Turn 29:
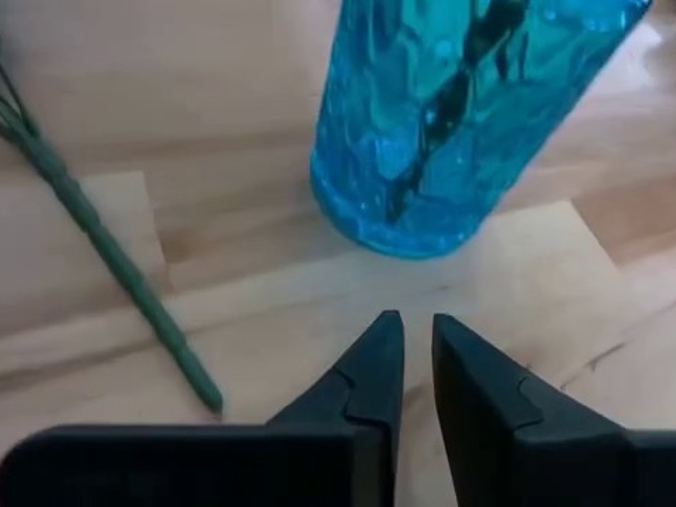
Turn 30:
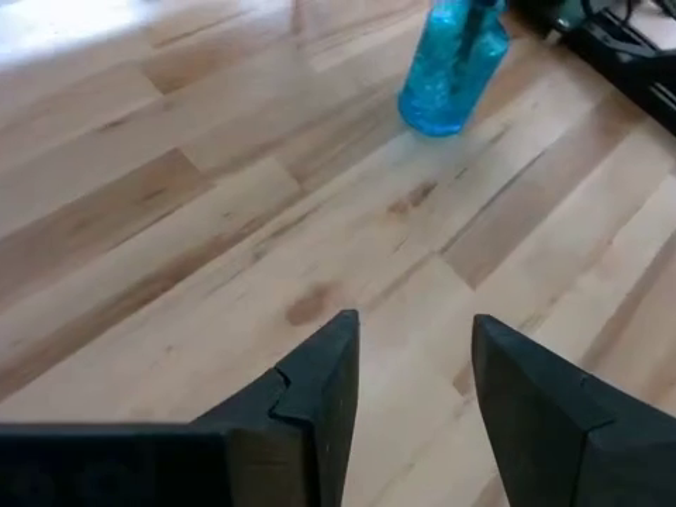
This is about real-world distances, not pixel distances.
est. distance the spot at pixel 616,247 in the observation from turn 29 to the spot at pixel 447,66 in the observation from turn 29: 12 cm
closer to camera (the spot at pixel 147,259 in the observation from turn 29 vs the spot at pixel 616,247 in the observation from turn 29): the spot at pixel 147,259 in the observation from turn 29
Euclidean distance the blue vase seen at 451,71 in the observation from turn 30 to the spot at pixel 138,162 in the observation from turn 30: 23 cm
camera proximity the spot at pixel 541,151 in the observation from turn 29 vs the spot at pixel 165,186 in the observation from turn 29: the spot at pixel 165,186 in the observation from turn 29
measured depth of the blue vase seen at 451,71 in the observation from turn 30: 33 cm
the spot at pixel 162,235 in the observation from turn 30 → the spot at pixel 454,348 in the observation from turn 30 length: 21 cm
